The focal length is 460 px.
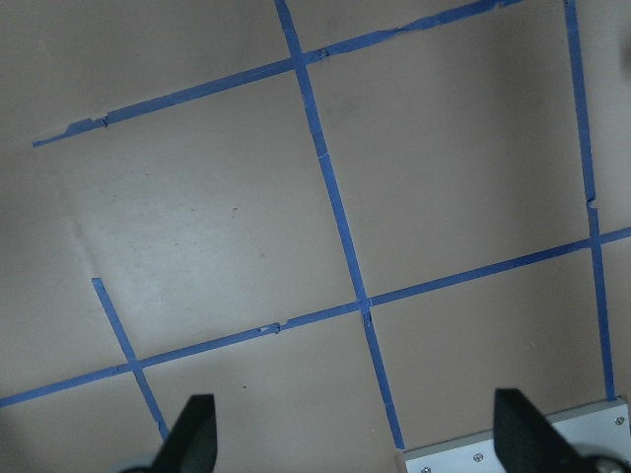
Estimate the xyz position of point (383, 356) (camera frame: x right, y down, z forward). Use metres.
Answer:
(0.065, 0.129, 0.481)

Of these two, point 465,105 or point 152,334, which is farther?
point 152,334

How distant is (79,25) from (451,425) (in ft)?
1.765

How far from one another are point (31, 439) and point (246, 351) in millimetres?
262

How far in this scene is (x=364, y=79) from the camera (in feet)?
1.319

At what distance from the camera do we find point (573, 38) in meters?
0.399

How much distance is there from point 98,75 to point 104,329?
0.245 m

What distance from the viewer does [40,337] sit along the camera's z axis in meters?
0.460

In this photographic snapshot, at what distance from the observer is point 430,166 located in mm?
426

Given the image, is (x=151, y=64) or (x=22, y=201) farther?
(x=22, y=201)

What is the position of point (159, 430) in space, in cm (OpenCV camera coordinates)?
(-17.6, 21.4, 49.6)

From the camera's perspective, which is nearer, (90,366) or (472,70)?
(472,70)

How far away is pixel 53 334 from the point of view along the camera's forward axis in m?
0.459

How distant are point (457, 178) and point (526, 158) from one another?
0.067 m

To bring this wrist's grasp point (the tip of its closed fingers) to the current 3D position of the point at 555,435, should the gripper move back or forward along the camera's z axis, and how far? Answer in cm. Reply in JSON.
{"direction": "back", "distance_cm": 4.4}

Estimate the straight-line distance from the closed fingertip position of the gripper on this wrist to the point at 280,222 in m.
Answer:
0.289

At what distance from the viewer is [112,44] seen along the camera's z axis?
0.387 m

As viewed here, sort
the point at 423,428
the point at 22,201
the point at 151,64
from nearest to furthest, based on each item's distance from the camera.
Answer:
the point at 151,64 < the point at 22,201 < the point at 423,428

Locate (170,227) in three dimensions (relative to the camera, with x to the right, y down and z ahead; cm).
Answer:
(-14.3, -0.6, 43.3)

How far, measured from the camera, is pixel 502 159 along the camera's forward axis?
0.427 metres

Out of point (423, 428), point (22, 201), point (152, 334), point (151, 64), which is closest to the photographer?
point (151, 64)

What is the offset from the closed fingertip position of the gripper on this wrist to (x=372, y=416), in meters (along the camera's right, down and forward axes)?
(0.046, 0.141, 0.342)

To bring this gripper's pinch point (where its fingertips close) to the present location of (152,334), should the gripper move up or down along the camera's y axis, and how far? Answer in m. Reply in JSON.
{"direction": "down", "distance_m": 0.043}

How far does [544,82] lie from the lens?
16.07 inches

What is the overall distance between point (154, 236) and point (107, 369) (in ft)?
0.513

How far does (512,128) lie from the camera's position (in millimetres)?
419

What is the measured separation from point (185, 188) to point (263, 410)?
0.252 m
